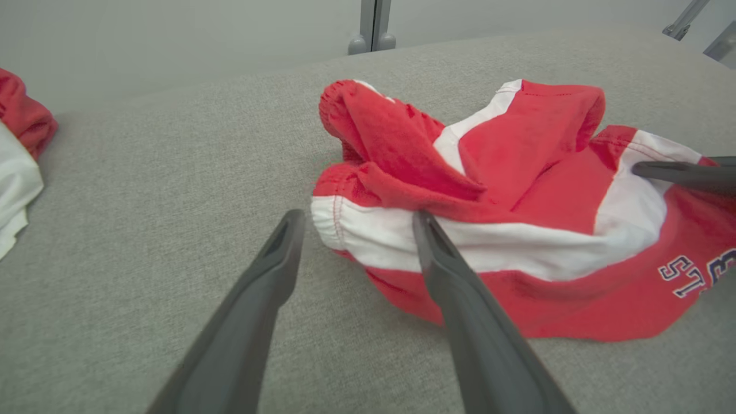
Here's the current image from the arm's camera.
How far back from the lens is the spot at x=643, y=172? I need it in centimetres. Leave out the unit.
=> 19.6
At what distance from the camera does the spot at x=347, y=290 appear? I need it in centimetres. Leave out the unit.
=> 15.7
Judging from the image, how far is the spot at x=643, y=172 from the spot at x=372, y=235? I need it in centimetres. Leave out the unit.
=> 21.9
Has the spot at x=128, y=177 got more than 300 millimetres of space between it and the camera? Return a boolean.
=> false
